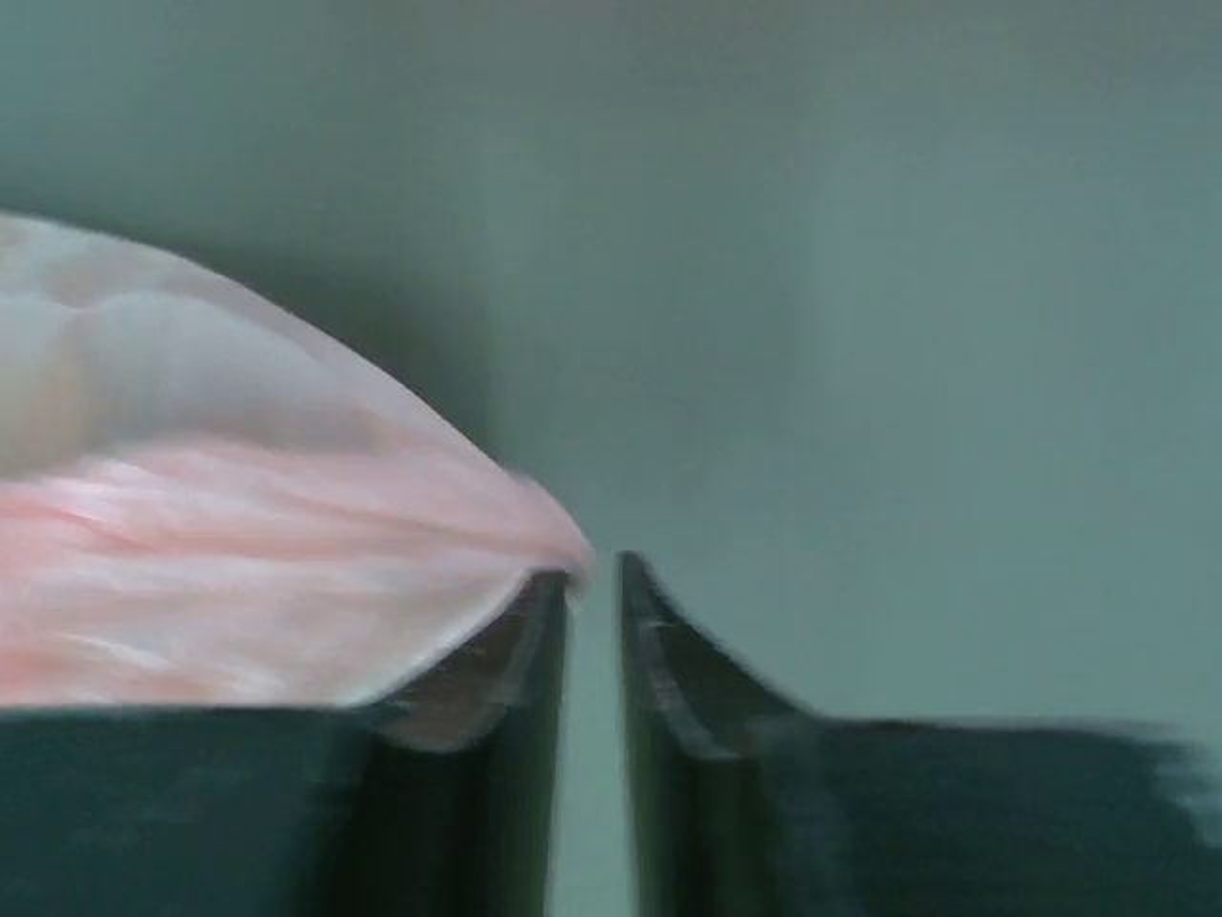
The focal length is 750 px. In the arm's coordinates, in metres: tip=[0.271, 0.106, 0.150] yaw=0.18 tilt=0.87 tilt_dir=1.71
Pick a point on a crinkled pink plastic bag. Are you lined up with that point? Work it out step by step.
Crinkled pink plastic bag: pixel (249, 524)
Where the gripper would land if lowered straight down: (577, 516)
Gap right in the picture ≈ -0.096 m
Gap up in the picture ≈ 0.001 m
Picture right, in the arm's axes = (cos(yaw), sin(yaw)) = (cos(0.18), sin(0.18)) = (0.984, 0.179)
Picture up, in the arm's axes = (-sin(yaw), cos(yaw)) = (-0.179, 0.984)
Move = gap right × picture right + gap up × picture up = -0.096 × (0.984, 0.179) + 0.001 × (-0.179, 0.984) = (-0.095, -0.016) m
Goal = tip + move = (0.271, 0.106) + (-0.095, -0.016) = (0.176, 0.090) m
Length of the move = √((-0.095)² + (-0.016)²) = 0.096 m
Lined up (within 0.02 m)? 0.096 ≥ 0.02, so no
